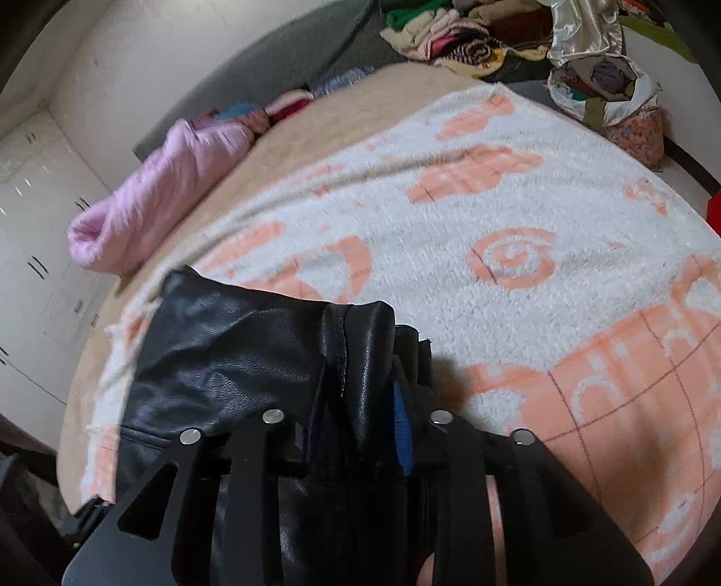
camera-to-blanket near x=495, y=216 distance (cm)	19
camera proximity the rolled pink quilt near x=152, y=198 vs the surface at x=316, y=408	surface at x=316, y=408
estimated depth of the surface at x=375, y=61 (cm)	119
the surface at x=455, y=274 observed depth (cm)	18
